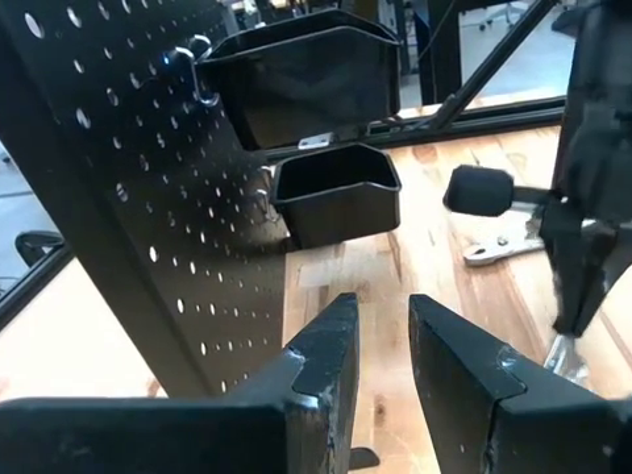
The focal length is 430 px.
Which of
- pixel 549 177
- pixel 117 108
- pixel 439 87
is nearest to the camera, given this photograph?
pixel 117 108

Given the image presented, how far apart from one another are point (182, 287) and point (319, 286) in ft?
0.76

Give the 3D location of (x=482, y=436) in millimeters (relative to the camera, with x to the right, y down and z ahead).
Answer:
(26, 31, 63)

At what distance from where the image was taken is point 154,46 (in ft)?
0.67

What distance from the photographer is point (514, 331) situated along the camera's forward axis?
1.015 ft

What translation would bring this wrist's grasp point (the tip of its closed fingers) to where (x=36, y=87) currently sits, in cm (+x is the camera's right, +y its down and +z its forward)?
(-9.5, -6.1, 1.4)

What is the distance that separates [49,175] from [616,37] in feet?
0.84

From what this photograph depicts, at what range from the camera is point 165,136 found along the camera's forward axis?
0.20 m

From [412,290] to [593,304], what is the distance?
0.484ft

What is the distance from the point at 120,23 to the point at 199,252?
0.10 metres

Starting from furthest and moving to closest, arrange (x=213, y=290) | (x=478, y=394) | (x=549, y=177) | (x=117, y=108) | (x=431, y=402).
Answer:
(x=549, y=177) → (x=213, y=290) → (x=117, y=108) → (x=431, y=402) → (x=478, y=394)

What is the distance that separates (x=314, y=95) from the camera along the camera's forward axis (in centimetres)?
23.7

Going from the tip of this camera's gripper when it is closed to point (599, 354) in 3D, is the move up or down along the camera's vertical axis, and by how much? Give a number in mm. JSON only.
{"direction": "down", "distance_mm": 61}

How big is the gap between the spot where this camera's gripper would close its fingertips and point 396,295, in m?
0.27

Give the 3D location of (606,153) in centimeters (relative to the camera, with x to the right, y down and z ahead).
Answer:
(14.1, -4.1, 19.5)

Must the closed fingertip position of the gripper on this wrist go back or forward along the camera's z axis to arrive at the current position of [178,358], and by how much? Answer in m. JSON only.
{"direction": "forward", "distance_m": 0.067}

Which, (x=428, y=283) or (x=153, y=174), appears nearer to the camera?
(x=153, y=174)

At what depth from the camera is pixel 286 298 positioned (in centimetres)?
40.3

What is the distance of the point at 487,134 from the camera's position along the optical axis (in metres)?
0.60

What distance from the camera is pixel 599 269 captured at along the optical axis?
24.6cm

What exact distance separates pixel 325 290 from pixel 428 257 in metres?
0.10

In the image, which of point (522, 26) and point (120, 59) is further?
point (522, 26)

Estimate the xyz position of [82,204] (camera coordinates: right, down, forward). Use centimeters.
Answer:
(-7.3, -1.0, 14.0)

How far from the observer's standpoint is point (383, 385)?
0.974 ft

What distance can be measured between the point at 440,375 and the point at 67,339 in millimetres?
431

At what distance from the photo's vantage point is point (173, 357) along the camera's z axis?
175mm

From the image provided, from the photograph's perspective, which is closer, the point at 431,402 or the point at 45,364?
the point at 431,402
